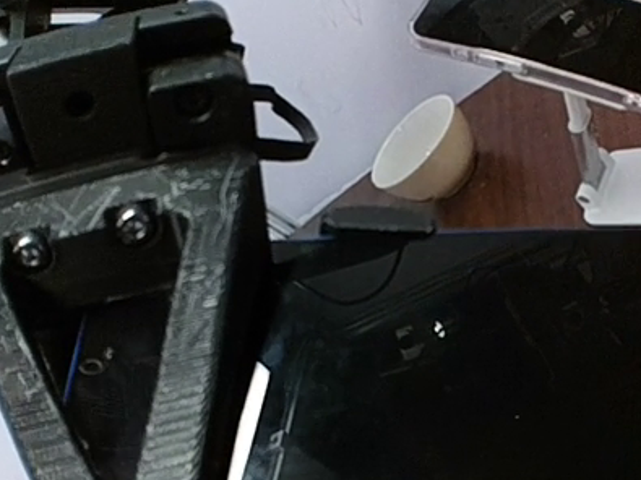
Query: Estimate how far from the lens pixel (137, 407) is. Use centimeters. Format: JSON
Result: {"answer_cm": 8.6}
Query: the depth at pixel (594, 318) in centimeters? Format: JSON
Result: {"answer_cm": 9.6}
Query: Tell me the distance from the camera to pixel (208, 342). Use centimeters. Format: JSON
Result: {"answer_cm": 8.3}
Query: Calculate the distance from pixel (133, 38) to pixel (57, 360). Use centimeters. Format: JSON
Result: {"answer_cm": 6.2}
Query: Need the farther of pixel (463, 150) and pixel (57, 360) from the camera. Format: JSON
Result: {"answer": "pixel (463, 150)"}
Query: Length of the straight line joining pixel (208, 342) and pixel (463, 150) in centimeters? Format: JSON
Result: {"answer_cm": 45.6}
Query: dist pixel (137, 407) to pixel (591, 297) in centimeters? Format: JSON
Result: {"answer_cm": 8.9}
